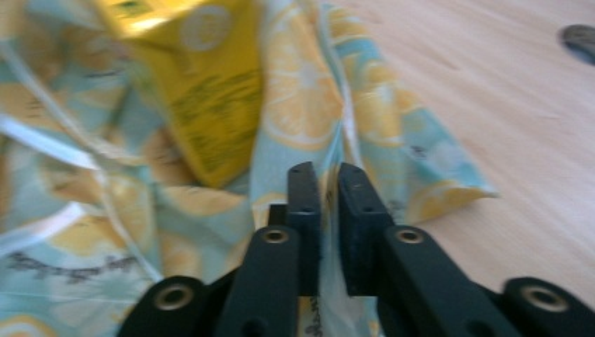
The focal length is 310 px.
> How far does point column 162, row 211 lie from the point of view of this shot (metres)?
0.167 metres
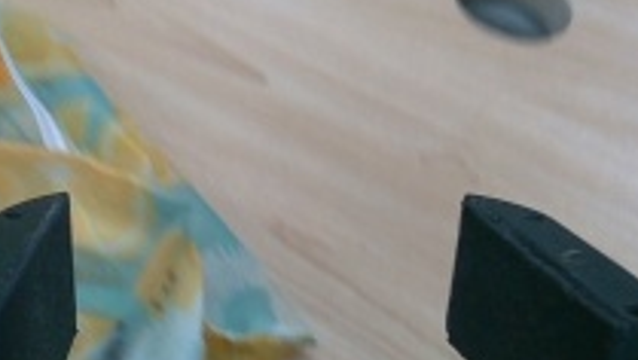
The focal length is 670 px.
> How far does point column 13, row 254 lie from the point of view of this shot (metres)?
0.076 metres
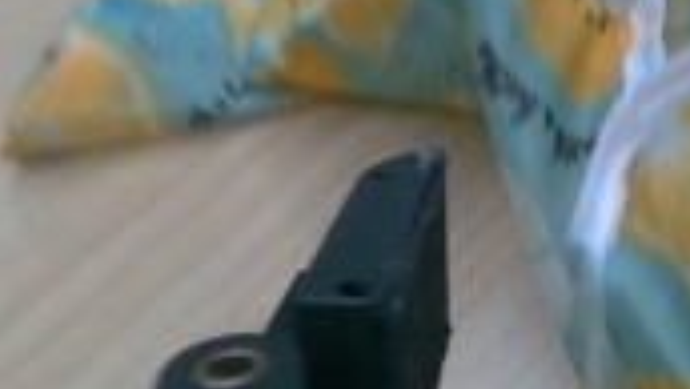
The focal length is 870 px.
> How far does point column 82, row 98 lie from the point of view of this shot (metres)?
0.216 metres
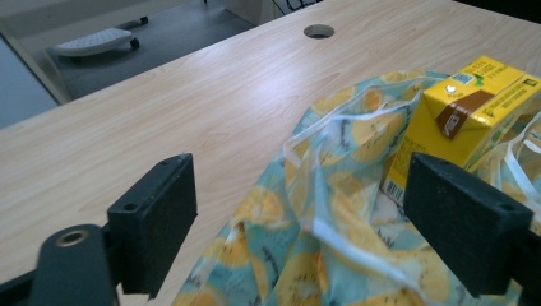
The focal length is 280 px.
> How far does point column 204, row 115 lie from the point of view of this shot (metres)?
0.328 metres
